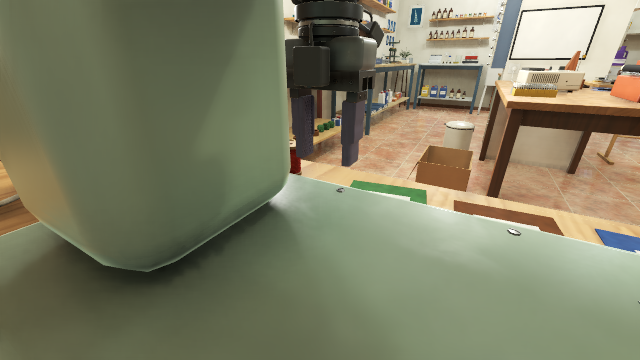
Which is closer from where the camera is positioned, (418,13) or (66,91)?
(66,91)

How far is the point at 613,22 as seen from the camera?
2017 mm

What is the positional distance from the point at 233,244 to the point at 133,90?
0.086 m

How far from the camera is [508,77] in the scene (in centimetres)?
243.6

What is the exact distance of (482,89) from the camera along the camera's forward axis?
5342 millimetres

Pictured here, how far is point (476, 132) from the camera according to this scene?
3.780 meters

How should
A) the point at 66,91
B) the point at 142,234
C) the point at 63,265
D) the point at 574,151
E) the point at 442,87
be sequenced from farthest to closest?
the point at 442,87 > the point at 574,151 > the point at 63,265 > the point at 142,234 > the point at 66,91

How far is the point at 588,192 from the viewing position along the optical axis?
2054 millimetres

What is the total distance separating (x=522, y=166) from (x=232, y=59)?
10.318 feet

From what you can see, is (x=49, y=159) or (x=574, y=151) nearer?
(x=49, y=159)

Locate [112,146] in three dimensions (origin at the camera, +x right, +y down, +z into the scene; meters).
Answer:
(-0.067, -0.011, 0.087)

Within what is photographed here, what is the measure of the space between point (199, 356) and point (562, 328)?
13.0 centimetres

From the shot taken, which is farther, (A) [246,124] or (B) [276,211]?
(B) [276,211]

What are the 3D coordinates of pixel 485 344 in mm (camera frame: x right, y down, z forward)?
(57, 57, 93)

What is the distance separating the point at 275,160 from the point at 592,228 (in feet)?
1.118

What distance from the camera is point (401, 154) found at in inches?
113.54

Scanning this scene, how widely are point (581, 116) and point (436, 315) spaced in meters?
1.489

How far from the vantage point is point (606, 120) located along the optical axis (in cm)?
108.3

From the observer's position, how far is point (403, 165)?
2580mm

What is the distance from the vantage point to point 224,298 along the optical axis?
0.111 m

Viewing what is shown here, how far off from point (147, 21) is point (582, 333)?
183mm

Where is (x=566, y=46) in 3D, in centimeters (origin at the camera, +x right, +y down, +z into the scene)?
(200.6, -108.7, 217.6)

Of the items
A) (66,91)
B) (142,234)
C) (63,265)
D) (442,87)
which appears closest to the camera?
(66,91)
